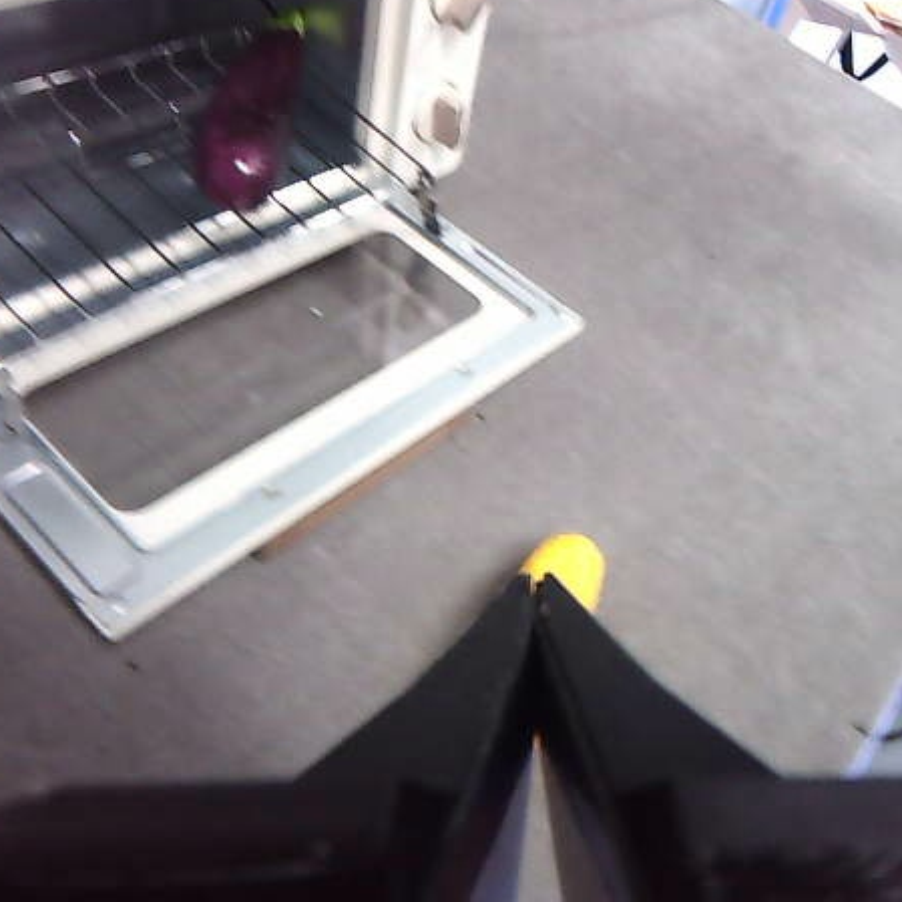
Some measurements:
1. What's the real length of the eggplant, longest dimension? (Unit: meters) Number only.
0.094
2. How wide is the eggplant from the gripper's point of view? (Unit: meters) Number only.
0.043
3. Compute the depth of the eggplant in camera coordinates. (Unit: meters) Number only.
0.457
